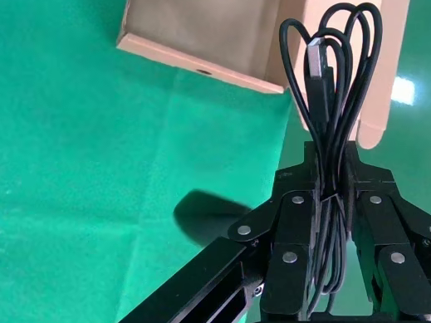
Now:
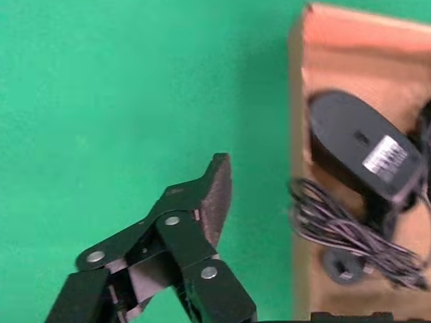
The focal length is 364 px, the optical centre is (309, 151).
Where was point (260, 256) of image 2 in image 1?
out of view
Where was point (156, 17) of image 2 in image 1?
out of view
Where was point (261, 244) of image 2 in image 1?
out of view
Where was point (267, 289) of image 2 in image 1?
out of view
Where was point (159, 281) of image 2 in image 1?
on the gripper
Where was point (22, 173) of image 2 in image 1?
out of view
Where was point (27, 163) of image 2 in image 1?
out of view
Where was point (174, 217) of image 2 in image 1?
on the gripper
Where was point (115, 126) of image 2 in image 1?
out of view
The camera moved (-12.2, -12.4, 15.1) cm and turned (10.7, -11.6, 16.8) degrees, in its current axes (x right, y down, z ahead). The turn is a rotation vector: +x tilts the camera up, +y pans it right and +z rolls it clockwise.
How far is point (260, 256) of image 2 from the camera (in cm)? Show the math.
Match in image 1: out of view, so can't triangulate
Estimated depth ≈ 25.9 cm
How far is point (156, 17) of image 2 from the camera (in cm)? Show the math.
Match in image 1: out of view, so can't triangulate
Estimated depth ≈ 27.7 cm
